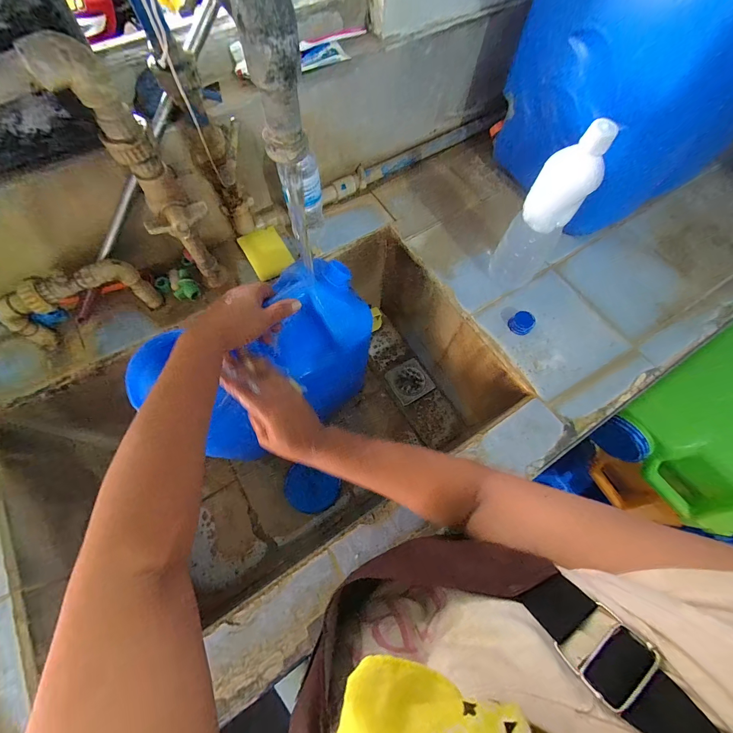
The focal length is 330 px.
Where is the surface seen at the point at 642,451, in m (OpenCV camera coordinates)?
(0.548, 0.170, 0.647)

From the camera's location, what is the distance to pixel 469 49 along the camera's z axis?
1.998 ft

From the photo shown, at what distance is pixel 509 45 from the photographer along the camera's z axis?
0.597 metres

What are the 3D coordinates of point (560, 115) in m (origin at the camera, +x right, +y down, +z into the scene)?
(0.320, -0.413, 0.535)

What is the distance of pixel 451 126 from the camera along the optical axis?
0.721m

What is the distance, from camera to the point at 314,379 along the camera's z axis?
0.512m

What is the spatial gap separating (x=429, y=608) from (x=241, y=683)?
309 mm

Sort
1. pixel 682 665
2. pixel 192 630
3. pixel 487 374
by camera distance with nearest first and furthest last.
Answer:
pixel 682 665 < pixel 192 630 < pixel 487 374

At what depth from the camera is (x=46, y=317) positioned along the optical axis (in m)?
0.523

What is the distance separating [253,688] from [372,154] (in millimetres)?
864

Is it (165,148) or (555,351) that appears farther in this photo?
(555,351)

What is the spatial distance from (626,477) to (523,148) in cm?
81.2

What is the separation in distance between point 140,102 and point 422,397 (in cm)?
72.8

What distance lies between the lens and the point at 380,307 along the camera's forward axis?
2.926 ft

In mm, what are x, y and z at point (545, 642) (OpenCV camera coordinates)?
(98, 150, 178)

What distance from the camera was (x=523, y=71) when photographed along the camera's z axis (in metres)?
0.564

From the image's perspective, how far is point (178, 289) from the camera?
568 millimetres

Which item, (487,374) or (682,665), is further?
(487,374)

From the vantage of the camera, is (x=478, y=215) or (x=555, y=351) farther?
(x=478, y=215)

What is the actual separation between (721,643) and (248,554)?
72.3 cm

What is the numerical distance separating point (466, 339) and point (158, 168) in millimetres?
523

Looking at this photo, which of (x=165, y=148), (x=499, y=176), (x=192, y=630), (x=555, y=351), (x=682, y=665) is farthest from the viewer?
(x=499, y=176)

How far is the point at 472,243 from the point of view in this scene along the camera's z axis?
65.0 cm
